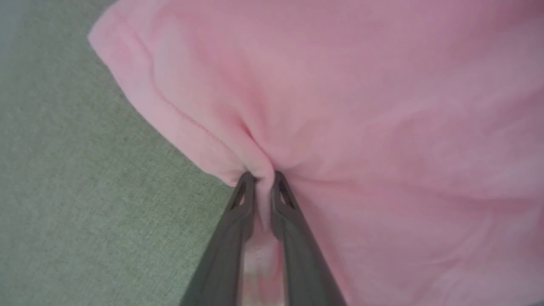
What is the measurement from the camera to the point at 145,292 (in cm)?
11.5

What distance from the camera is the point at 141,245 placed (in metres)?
0.111

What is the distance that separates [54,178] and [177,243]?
83 millimetres

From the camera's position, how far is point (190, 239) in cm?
10.6

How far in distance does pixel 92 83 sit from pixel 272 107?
9.5 centimetres

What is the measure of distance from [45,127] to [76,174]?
3.3cm

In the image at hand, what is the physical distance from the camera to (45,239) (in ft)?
0.400

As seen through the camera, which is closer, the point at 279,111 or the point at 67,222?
the point at 279,111

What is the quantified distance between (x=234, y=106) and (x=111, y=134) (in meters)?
0.069

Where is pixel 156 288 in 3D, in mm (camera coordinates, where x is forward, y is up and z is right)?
(114, -80, -64)

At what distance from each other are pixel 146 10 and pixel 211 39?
3.3cm

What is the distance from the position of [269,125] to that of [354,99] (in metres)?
0.038

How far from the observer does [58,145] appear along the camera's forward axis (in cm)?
11.2

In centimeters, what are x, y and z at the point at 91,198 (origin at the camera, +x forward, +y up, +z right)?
(11.2, -2.8, -9.9)

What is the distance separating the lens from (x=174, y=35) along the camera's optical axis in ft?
0.287

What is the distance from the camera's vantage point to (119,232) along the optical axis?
0.112 metres

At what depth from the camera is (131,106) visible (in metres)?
0.099

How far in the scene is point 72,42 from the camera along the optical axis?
4.08 inches

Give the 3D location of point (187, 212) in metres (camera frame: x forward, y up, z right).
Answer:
(0.104, -0.033, -0.042)

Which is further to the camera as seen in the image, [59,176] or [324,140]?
[59,176]
